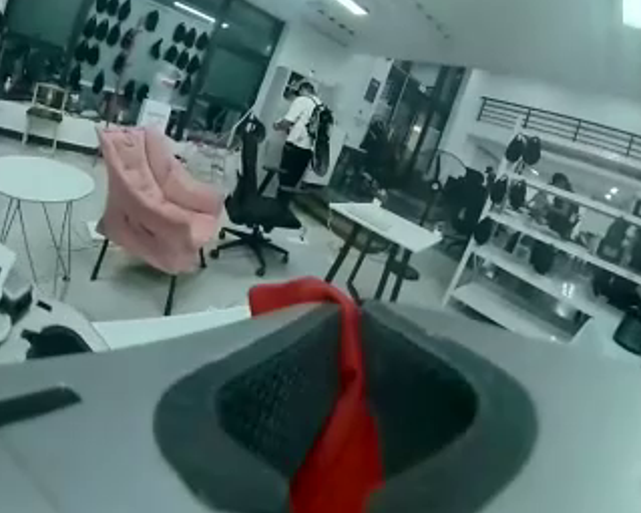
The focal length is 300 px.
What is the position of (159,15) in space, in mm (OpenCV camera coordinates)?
(-2187, -2868, 2829)

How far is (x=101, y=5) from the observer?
2378mm

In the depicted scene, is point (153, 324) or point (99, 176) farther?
point (99, 176)

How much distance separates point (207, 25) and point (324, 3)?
1.675 m

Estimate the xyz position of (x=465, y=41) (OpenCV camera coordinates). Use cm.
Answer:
(169.8, -240.4, 265.4)

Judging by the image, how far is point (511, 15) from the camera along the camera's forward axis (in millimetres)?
1796

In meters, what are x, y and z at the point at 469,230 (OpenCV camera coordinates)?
(1.837, -0.250, 3.549)

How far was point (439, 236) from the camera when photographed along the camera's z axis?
7.392 ft

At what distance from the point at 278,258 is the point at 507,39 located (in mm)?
3231

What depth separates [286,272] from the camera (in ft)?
8.547

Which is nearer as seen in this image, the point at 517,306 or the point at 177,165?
the point at 177,165

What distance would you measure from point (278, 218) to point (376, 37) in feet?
10.801

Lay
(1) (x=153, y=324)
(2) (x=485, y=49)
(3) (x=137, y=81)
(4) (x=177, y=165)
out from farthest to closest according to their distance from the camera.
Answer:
(3) (x=137, y=81) > (2) (x=485, y=49) > (4) (x=177, y=165) > (1) (x=153, y=324)

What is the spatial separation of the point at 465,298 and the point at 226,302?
2.153m

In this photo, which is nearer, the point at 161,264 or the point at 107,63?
the point at 161,264

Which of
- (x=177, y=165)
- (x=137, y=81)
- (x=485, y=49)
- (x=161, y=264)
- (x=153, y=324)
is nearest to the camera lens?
(x=153, y=324)

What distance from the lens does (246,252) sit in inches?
104.61

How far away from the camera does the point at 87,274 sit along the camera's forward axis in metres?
1.641

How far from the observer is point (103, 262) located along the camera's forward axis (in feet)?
5.901

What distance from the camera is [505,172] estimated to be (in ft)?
7.857

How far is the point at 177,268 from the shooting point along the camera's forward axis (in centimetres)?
172.2

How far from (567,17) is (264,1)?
12.616 feet

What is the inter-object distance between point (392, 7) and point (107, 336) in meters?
3.305
